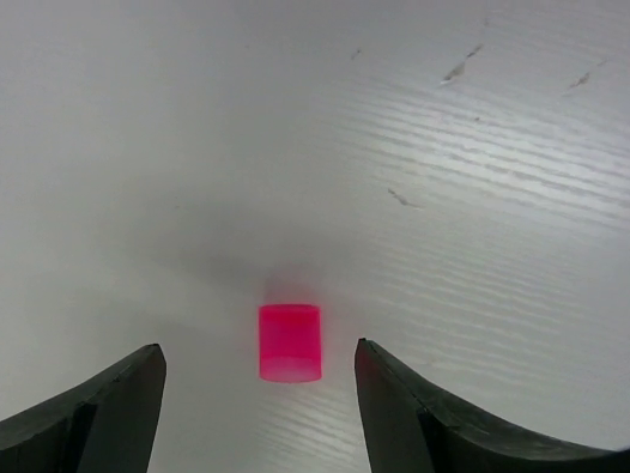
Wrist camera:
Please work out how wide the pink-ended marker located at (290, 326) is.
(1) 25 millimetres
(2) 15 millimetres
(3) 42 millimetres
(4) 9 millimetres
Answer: 1
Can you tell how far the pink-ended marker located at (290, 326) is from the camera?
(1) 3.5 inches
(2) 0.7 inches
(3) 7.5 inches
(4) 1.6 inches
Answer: 3
